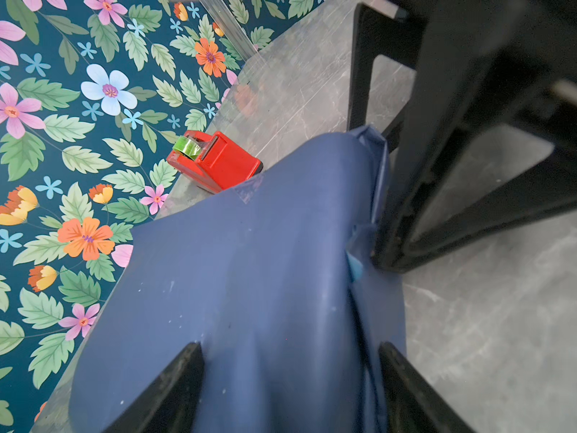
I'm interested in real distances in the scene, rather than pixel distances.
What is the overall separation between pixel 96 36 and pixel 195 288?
598 millimetres

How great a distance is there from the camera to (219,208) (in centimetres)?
15.7

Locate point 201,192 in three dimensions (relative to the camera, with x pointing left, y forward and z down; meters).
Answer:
(0.144, 0.403, -0.036)

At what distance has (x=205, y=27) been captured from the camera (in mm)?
639

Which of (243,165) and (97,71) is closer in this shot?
(243,165)

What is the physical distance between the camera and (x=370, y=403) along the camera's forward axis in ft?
0.256

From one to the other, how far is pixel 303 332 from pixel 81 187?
1.793 feet

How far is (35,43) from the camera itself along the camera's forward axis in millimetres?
418

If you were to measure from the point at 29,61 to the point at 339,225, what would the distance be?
1.996ft

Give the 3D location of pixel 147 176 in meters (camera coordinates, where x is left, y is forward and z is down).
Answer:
(0.303, 0.529, -0.080)

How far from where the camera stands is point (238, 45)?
2.286 feet

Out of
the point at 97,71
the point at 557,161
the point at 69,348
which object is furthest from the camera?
the point at 97,71

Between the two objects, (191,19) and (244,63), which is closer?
(191,19)

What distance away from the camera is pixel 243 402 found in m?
0.072

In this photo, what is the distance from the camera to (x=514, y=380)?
9.4 centimetres

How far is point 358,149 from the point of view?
0.349 ft
